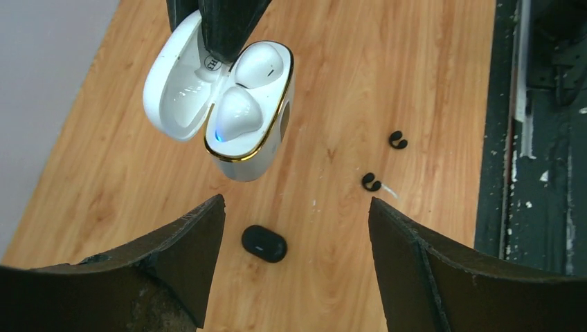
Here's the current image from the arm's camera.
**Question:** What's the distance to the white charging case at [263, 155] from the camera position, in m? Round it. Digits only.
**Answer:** 0.10

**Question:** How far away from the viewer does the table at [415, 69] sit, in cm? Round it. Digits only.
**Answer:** 46

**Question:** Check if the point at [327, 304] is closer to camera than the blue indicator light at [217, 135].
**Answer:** no

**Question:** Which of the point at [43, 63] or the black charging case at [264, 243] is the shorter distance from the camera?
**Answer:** black charging case at [264, 243]

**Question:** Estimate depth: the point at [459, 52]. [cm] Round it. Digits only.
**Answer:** 45

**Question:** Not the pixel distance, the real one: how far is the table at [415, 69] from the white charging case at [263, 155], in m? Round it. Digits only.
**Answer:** 0.43

